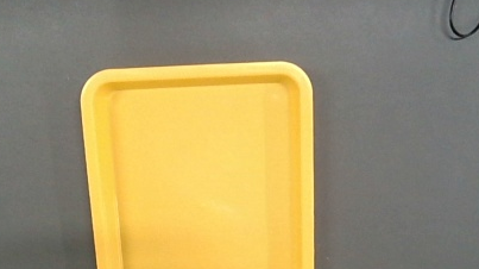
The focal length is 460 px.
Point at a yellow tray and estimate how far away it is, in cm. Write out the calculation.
Position in the image: (201, 150)
Endpoints: (91, 205), (312, 197)
Apparent size = sqrt((312 - 91)^2 + (205 - 197)^2) = 221 px
Actual size ≈ 26.3 cm
Depth = focal length * actual size / apparent size = 460 * 26.3 / 221 = 54.7 cm
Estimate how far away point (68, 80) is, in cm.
55.6
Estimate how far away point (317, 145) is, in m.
0.560
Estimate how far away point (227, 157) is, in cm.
56.4
